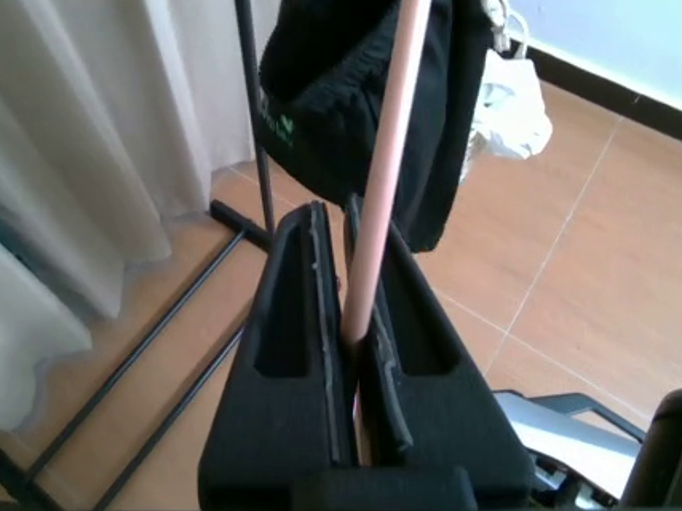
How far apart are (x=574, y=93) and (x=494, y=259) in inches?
24.49

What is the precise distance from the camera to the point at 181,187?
1242mm

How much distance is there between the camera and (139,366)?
1.188 metres

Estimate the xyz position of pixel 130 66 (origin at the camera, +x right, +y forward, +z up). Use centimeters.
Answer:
(-35.8, 85.1, 32.2)

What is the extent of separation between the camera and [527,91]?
112.6 cm

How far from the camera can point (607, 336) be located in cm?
124.2

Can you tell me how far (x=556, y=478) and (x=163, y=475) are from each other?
0.757 metres

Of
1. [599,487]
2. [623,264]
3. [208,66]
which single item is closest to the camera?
[599,487]

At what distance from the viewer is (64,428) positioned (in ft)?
3.635

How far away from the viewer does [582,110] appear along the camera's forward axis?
1592 millimetres

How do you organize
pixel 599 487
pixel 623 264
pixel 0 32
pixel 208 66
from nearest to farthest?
pixel 0 32 → pixel 599 487 → pixel 208 66 → pixel 623 264

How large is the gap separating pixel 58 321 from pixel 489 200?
1.085 metres

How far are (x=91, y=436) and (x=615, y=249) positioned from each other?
1.323 metres

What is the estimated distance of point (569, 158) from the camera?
1502 millimetres

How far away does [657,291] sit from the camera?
51.57 inches

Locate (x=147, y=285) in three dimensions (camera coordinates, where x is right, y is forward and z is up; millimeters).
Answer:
(-491, 1291, -75)

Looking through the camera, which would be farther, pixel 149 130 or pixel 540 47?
pixel 540 47

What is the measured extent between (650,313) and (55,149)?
4.298ft

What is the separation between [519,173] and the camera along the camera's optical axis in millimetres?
1470

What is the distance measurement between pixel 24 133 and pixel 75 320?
48.9 centimetres

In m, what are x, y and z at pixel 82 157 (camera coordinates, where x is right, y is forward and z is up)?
(-0.442, 0.852, 0.168)

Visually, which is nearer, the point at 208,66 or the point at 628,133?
the point at 208,66

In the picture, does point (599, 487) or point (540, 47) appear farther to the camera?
point (540, 47)
